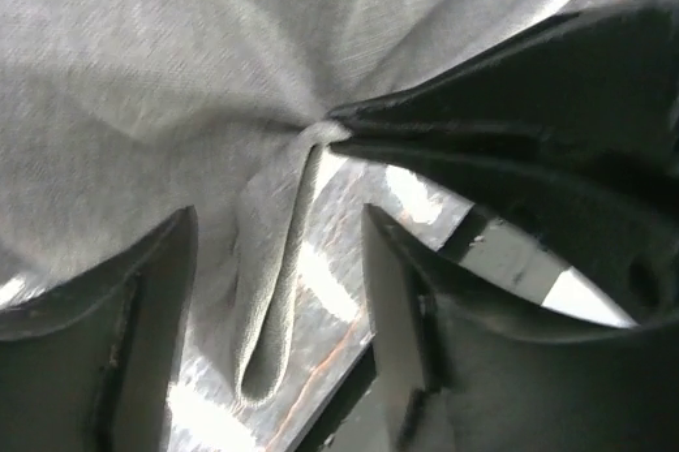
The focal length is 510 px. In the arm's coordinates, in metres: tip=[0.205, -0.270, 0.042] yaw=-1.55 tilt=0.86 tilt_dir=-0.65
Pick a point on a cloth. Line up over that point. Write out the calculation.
Cloth: pixel (115, 31)
Where the gripper would land: (259, 208)
Offset right in the picture ≈ -0.033 m
Offset up in the picture ≈ 0.054 m
Picture right, in the arm's axes = (cos(yaw), sin(yaw)) = (cos(-1.55), sin(-1.55)) = (0.021, -1.000)
Picture up, in the arm's axes = (-sin(yaw), cos(yaw)) = (1.000, 0.021)
Move = offset right * picture right + offset up * picture up = -0.033 * (0.021, -1.000) + 0.054 * (1.000, 0.021) = (0.053, 0.034) m
Goal = tip + move = (0.205, -0.270) + (0.053, 0.034) = (0.258, -0.236) m
Length of the move = sqrt(0.053^2 + 0.034^2) = 0.063 m
Lined up before the move (within 0.02 m)? 0.063 >= 0.02, so no
